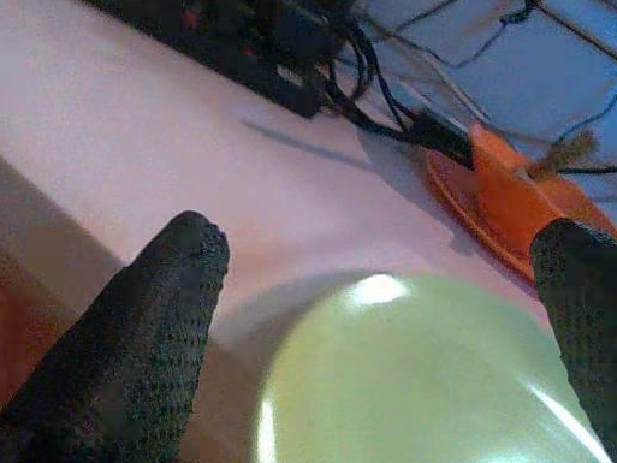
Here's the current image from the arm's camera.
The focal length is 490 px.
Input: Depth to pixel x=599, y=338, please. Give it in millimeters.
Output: 75 mm.
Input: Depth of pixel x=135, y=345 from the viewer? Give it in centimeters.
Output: 6.6 cm.
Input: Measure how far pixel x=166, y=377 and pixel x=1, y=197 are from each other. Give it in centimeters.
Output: 16.5 cm.
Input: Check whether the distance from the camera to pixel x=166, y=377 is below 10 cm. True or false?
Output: True.
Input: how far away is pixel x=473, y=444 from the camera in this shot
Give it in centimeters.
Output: 20.6 cm.
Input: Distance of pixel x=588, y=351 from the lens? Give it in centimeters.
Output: 7.9 cm.
